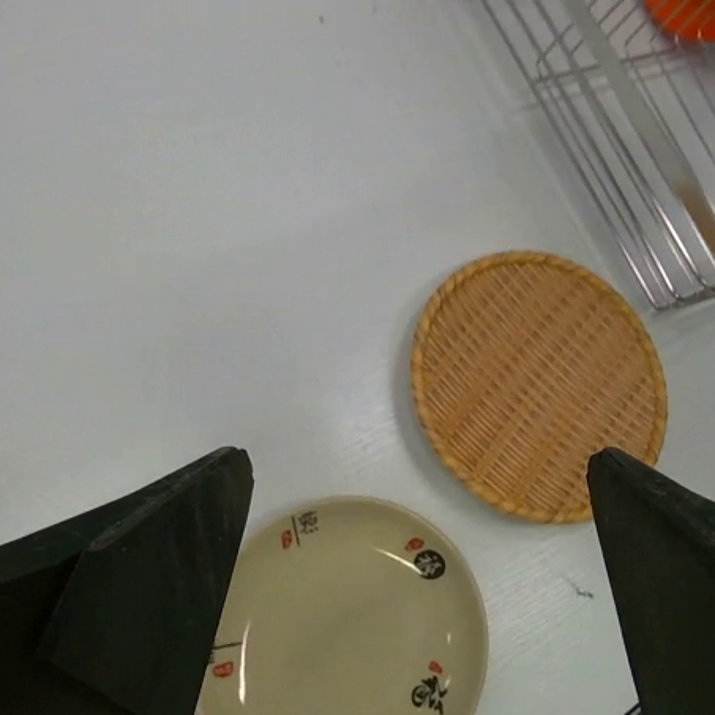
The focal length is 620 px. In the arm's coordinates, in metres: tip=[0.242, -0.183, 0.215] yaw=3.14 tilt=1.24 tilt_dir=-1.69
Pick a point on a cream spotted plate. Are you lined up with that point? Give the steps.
Cream spotted plate: pixel (349, 654)
Going straight down, the gripper lands at: (319, 534)
Error right in the picture ≈ 0.020 m
Error up in the picture ≈ -0.061 m
Picture right, in the arm's axes = (cos(yaw), sin(yaw)) = (cos(3.14), sin(3.14)) = (-1.000, 0.002)
Picture up, in the arm's axes = (-sin(yaw), cos(yaw)) = (-0.002, -1.000)
Move = error right × picture right + error up × picture up = 0.020 × (-1.000, 0.002) + (-0.061) × (-0.002, -1.000) = (-0.020, 0.061) m
New position = tip + move = (0.242, -0.183) + (-0.020, 0.061) = (0.222, -0.122) m
Distance to move = √((-0.020)² + 0.061²) = 0.064 m
Lined up (within 0.02 m)? 0.064 ≥ 0.02, so no
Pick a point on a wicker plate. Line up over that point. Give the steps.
Wicker plate: pixel (539, 374)
Going straight down, the gripper lands at: (319, 534)
Error right in the picture ≈ 0.135 m
Error up in the picture ≈ 0.103 m
Picture right, in the arm's axes = (cos(yaw), sin(yaw)) = (cos(3.14), sin(3.14)) = (-1.000, 0.002)
Picture up, in the arm's axes = (-sin(yaw), cos(yaw)) = (-0.002, -1.000)
Move = error right × picture right + error up × picture up = 0.135 × (-1.000, 0.002) + 0.103 × (-0.002, -1.000) = (-0.135, -0.103) m
New position = tip + move = (0.242, -0.183) + (-0.135, -0.103) = (0.107, -0.286) m
Distance to move = √((-0.135)² + (-0.103)²) = 0.170 m
Lined up before the move (within 0.02 m)? 0.170 ≥ 0.02, so no
